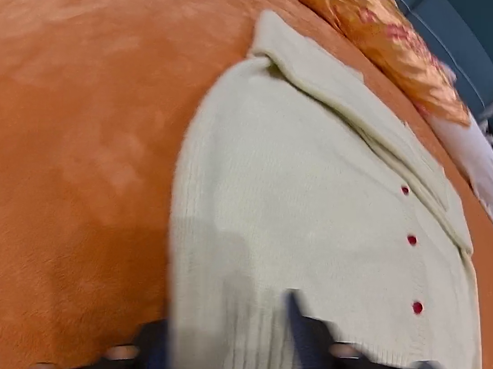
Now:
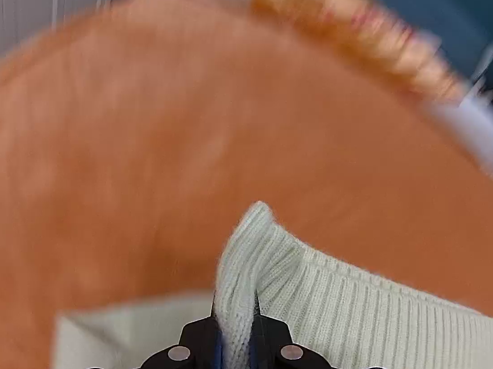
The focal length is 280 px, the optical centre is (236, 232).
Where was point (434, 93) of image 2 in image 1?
[449, 109]
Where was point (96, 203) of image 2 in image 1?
[178, 75]
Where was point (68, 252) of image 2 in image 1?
[148, 100]
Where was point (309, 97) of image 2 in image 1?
hidden
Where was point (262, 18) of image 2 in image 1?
[309, 1]
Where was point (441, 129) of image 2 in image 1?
[446, 144]
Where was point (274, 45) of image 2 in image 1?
[317, 25]
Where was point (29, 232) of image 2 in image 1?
[110, 76]
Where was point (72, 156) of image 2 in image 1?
[156, 39]
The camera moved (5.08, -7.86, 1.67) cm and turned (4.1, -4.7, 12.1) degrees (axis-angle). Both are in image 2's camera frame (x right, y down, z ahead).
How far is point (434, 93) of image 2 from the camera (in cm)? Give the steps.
Same point in image 1: (449, 109)
Lens distortion: too large to triangulate
Estimated depth ≈ 63.1 cm
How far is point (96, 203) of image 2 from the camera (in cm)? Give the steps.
Same point in image 1: (178, 75)
Lens distortion: too large to triangulate
Estimated depth ≈ 19.1 cm
